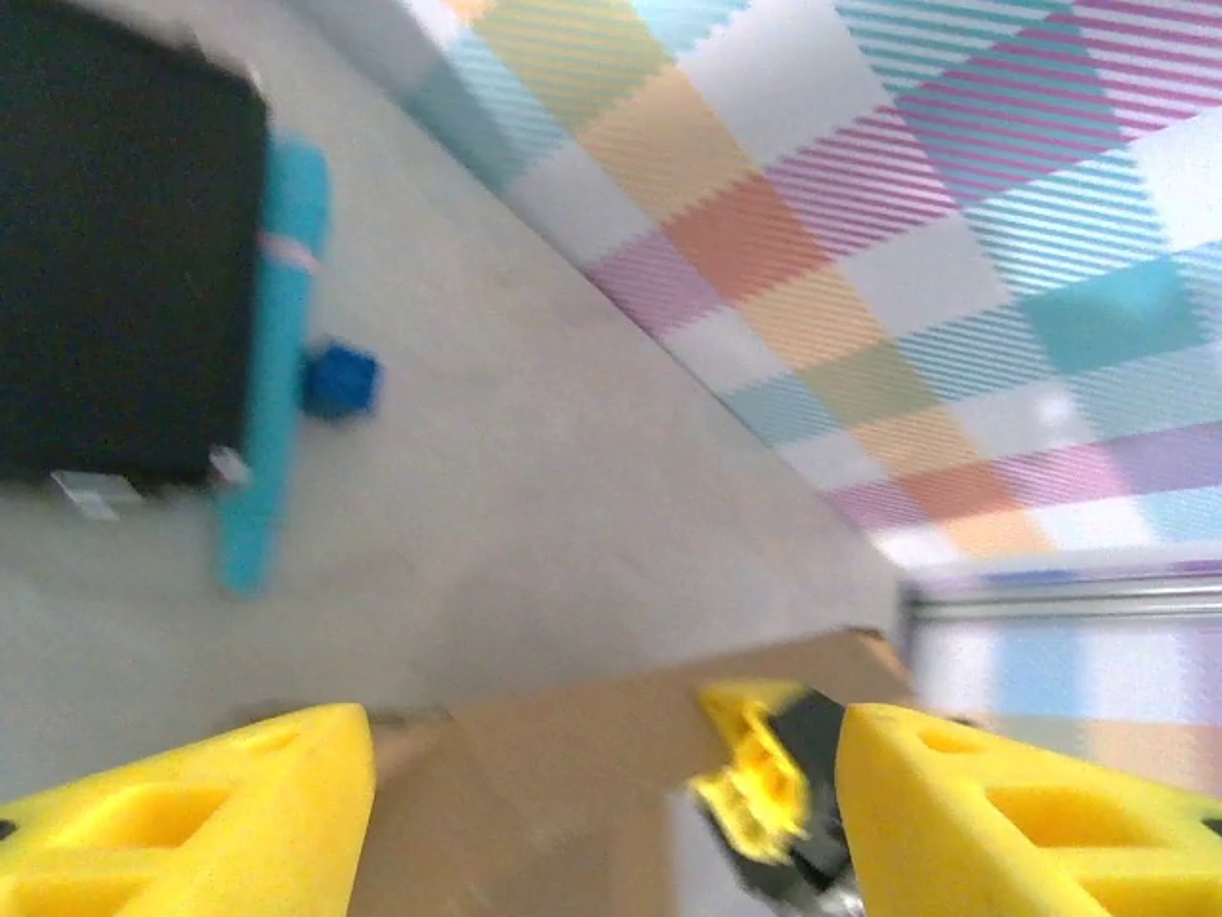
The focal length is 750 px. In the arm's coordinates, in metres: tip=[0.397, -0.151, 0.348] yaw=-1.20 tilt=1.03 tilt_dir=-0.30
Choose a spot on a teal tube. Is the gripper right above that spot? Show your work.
Teal tube: pixel (268, 365)
Spot straight below the gripper: (42, 699)
Gap right in the picture ≈ 0.059 m
Gap up in the picture ≈ 0.157 m
Picture right, in the arm's axes = (cos(yaw), sin(yaw)) = (cos(-1.20), sin(-1.20)) = (0.362, -0.932)
Picture up, in the arm's axes = (-sin(yaw), cos(yaw)) = (0.932, 0.362)
Move = gap right × picture right + gap up × picture up = 0.059 × (0.362, -0.932) + 0.157 × (0.932, 0.362) = (0.168, 0.002) m
Goal = tip + move = (0.397, -0.151) + (0.168, 0.002) = (0.565, -0.149) m
Distance to move = √(0.168² + 0.002²) = 0.168 m
Lined up (within 0.02 m)? 0.168 ≥ 0.02, so no
